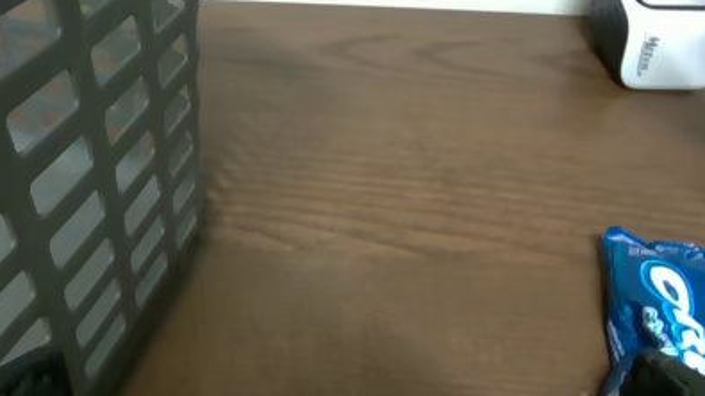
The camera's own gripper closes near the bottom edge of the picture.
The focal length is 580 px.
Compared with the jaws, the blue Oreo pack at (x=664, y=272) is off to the right.
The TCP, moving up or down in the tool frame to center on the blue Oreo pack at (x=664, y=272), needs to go 0.103m down.
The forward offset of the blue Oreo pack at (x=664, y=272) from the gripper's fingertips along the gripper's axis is 0.174m.
